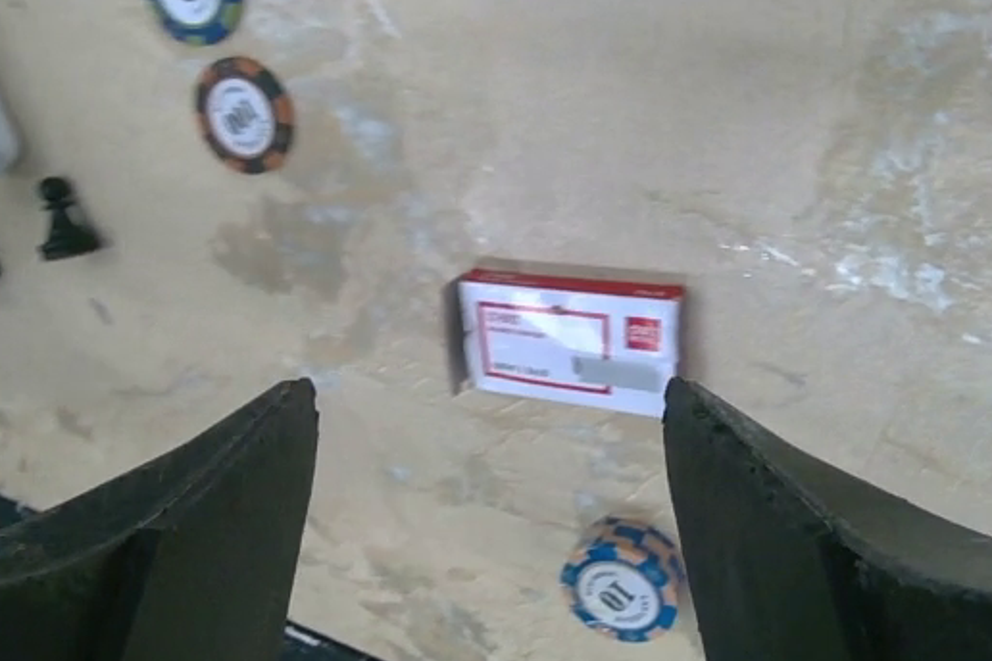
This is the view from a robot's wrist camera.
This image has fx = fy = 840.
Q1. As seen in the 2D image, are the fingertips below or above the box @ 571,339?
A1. In the 2D image, the fingertips are below the box @ 571,339.

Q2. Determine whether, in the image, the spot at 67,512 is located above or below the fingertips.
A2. In the image, the spot at 67,512 is below the fingertips.

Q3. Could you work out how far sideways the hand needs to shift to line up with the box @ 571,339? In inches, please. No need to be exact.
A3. Approximately 1 in to the right.

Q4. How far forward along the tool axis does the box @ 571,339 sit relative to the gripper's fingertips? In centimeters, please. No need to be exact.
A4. Around 8 cm forward.

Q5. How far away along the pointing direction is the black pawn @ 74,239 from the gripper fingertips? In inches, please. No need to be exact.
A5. Around 6 in forward.

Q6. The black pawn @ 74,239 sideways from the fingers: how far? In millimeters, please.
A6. It comes to 164 mm to the left.

